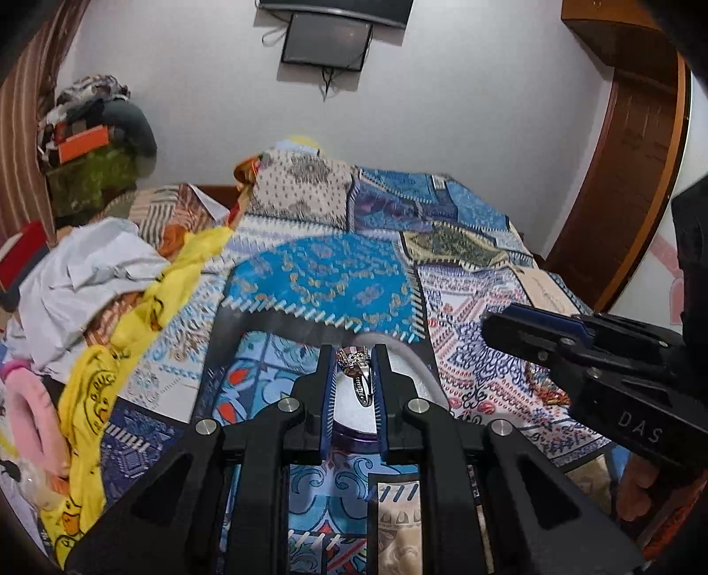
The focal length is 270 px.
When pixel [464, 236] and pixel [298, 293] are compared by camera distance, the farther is pixel [464, 236].
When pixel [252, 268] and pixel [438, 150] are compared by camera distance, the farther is pixel [438, 150].
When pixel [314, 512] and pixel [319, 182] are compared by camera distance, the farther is pixel [319, 182].
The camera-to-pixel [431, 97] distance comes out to 46.5 inches.
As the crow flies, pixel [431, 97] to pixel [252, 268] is 57.0 inches.
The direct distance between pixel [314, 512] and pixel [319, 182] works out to 23.0 inches.
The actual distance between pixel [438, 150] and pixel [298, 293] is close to 58.1 inches.
